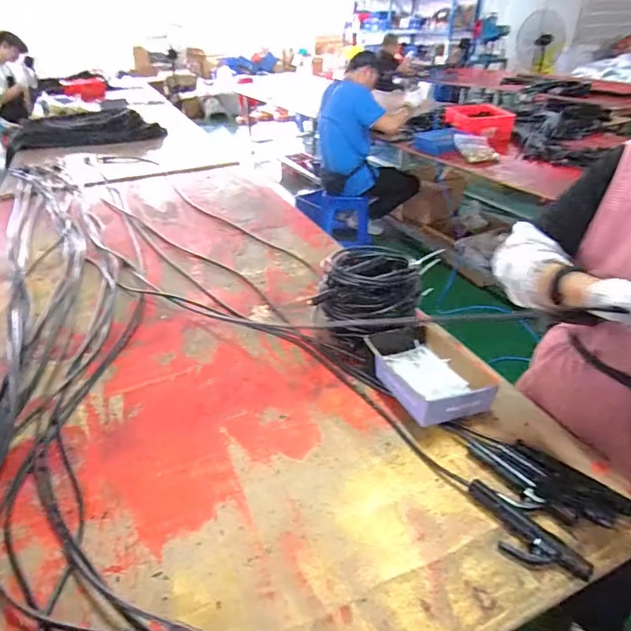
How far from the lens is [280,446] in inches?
34.47

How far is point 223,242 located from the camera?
66.94 inches

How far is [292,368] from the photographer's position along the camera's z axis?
3.487 ft

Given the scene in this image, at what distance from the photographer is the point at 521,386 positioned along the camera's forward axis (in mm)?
996

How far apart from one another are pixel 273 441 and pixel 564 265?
1.946 ft

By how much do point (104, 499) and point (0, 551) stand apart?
157 mm

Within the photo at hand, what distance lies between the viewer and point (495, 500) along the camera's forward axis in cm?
74.6

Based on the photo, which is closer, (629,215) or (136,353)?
(629,215)

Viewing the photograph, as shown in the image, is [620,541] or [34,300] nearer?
[620,541]

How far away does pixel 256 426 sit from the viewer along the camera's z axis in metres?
0.918

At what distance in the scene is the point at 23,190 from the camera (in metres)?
2.170

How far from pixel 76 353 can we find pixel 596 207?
1155 millimetres

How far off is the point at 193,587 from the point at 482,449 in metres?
0.534

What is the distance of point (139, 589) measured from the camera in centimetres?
66.4

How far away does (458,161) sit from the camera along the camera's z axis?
2500 mm

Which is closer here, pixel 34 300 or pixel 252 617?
pixel 252 617

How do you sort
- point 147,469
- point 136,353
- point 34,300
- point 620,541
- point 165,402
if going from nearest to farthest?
point 620,541, point 147,469, point 165,402, point 136,353, point 34,300

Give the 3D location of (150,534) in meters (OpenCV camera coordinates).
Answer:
(-0.267, 0.354, 0.739)

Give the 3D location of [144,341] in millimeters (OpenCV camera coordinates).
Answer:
(-446, 67, 1197)

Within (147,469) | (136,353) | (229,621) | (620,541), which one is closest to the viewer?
(229,621)

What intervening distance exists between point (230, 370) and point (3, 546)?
0.508m

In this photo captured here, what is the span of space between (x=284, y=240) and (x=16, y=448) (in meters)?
1.060

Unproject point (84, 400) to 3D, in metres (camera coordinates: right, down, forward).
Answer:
(-0.504, 0.186, 1.000)
